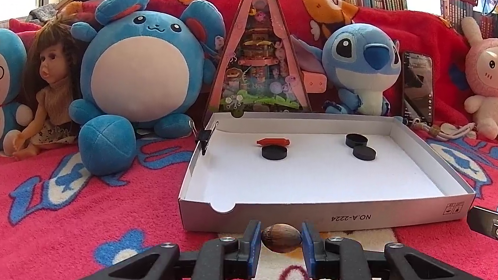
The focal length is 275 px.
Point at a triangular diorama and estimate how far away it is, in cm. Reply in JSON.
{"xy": [261, 58], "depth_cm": 41.0}
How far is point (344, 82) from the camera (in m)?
0.440
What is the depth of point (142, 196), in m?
0.262
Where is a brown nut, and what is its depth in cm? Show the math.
Location: (282, 238)
Opposite edges: (281, 223), (281, 253)
Apparent size = 253 − 223 = 30 px
True size ≈ 1.7 cm
Distance from the camera = focal length × true size ÷ apparent size = 275 × 1.7 ÷ 30 = 15.6 cm
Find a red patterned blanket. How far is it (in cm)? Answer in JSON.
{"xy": [83, 223], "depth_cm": 21.8}
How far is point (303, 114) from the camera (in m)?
0.422
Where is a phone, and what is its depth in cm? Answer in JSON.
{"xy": [417, 91], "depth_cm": 52.1}
